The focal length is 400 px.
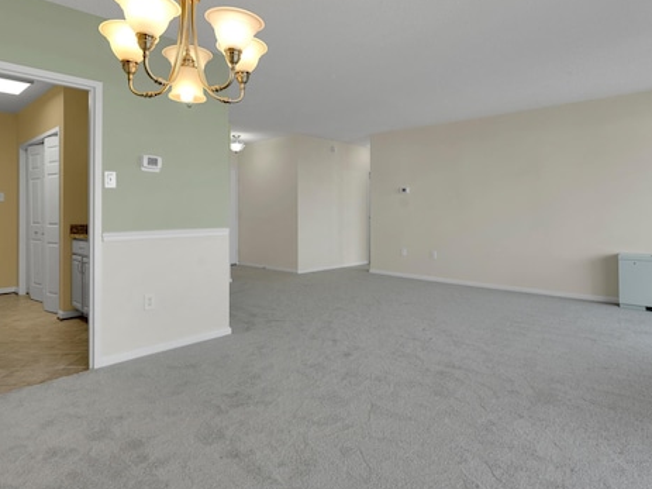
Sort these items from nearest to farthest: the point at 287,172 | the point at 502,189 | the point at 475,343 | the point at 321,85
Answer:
1. the point at 475,343
2. the point at 321,85
3. the point at 502,189
4. the point at 287,172

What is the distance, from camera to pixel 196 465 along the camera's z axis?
6.13 ft

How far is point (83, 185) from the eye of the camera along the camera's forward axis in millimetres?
4710

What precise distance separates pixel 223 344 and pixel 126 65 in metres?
2.40

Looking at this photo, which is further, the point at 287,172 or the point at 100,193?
the point at 287,172

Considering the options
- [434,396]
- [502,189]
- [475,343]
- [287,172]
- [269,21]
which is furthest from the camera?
[287,172]

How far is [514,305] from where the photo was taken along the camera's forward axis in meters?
4.95

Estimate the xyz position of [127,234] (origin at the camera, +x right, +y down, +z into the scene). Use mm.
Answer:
(-1529, -83, 3141)

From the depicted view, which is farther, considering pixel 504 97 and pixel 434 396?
pixel 504 97

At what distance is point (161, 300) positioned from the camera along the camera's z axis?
338 cm

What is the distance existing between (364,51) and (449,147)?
11.2 feet

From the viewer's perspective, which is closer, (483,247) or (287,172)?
(483,247)

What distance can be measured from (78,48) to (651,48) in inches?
185

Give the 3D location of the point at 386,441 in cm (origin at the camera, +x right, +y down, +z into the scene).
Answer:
(30, 97, 203)

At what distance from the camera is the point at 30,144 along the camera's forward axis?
5543 mm

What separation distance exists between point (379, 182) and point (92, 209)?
532cm

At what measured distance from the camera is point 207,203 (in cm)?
365

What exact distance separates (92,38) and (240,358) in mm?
2616

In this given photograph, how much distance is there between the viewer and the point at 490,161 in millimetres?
6014

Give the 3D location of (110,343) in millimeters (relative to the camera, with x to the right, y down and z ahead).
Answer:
(-1620, 736, 3115)

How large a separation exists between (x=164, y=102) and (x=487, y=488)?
3.36m

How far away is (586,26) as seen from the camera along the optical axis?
299 centimetres

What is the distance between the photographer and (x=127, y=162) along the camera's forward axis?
3.12 metres
